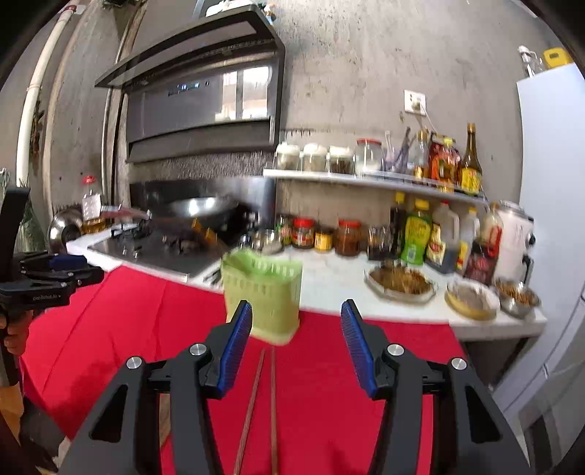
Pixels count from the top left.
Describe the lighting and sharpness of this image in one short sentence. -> The scene is brightly lit and mostly in clear focus.
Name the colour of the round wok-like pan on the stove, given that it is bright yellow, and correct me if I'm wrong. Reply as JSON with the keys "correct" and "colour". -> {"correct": false, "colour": "black"}
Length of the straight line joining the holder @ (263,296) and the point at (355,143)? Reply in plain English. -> My estimate is 65.4 centimeters.
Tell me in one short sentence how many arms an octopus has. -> An octopus has eight arms.
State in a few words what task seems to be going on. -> Handling sticks near an open box
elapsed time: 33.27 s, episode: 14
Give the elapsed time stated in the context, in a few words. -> 33.27 s
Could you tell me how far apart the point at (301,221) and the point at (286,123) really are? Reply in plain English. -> Straight line: 39.1 centimeters.
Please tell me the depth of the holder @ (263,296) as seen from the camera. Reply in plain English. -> The camera is 36.7 centimeters from the holder @ (263,296).
